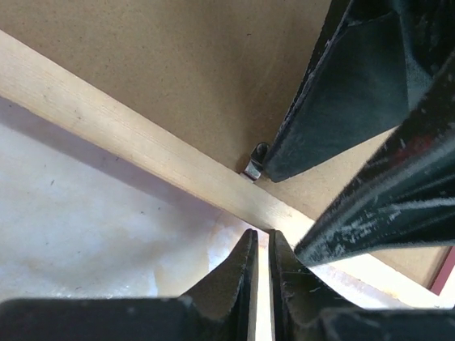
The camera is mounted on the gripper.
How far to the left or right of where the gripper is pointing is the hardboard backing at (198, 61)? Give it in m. 0.02 metres left.
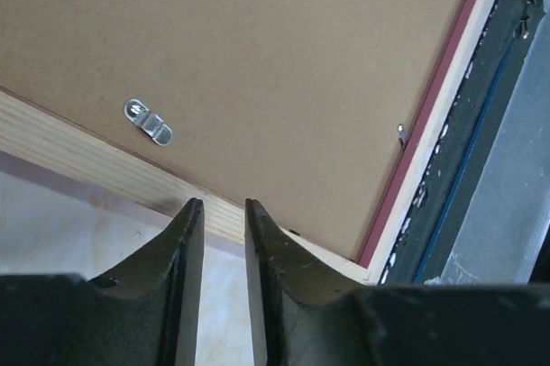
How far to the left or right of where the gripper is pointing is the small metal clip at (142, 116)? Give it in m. 0.03 metres left.
